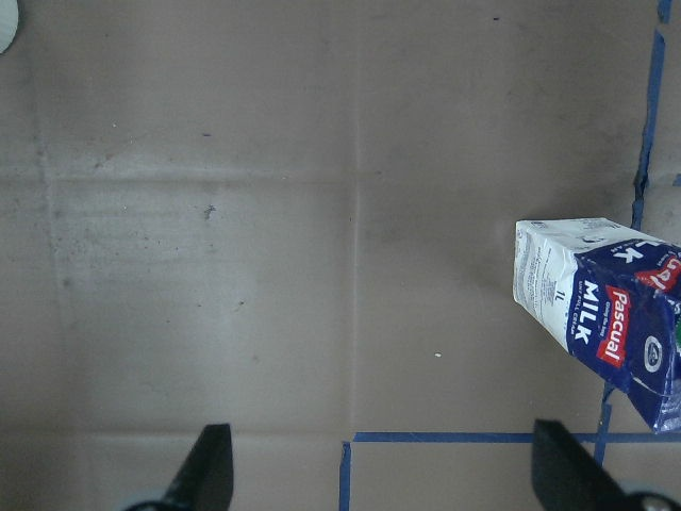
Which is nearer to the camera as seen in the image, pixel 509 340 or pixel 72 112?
pixel 72 112

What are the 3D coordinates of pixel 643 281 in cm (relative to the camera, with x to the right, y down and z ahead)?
(15.4, 1.5, 25.4)

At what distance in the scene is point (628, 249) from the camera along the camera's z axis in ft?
0.944

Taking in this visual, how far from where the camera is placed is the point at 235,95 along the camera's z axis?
1.263 ft

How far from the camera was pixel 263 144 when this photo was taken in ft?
1.292

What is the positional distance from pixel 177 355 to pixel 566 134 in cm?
37.8

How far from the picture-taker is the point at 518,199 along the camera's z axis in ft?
1.333

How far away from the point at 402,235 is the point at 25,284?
32.5cm

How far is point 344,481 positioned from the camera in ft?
1.529

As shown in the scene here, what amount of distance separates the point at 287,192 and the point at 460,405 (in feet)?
0.808

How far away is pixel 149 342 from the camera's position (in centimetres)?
43.2

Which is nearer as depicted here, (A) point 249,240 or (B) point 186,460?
(B) point 186,460

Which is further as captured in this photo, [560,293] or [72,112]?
[72,112]

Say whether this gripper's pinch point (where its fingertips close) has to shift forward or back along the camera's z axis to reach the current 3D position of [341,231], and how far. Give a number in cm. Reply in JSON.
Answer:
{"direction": "forward", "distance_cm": 25.1}

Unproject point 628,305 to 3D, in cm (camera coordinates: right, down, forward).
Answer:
(15.1, 2.8, 26.4)

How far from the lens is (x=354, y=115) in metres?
0.390

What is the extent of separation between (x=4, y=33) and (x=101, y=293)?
214 millimetres

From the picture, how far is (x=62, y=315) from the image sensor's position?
0.426 meters

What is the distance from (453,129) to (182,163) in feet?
0.720

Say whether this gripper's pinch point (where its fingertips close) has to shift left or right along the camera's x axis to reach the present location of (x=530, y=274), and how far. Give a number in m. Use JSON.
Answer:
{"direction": "right", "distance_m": 0.130}

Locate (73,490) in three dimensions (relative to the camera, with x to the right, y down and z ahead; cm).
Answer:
(-26.0, 22.7, 46.6)

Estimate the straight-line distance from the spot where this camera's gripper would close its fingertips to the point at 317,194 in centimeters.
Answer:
26.9

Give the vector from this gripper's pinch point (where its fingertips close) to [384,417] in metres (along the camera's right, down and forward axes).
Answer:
(0.024, 0.092, 0.291)

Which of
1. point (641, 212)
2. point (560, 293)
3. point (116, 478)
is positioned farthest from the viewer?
point (116, 478)

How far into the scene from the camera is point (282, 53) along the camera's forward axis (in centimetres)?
37.8

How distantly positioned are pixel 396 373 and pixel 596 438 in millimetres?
201

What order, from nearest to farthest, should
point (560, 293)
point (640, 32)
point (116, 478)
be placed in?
point (560, 293) → point (640, 32) → point (116, 478)
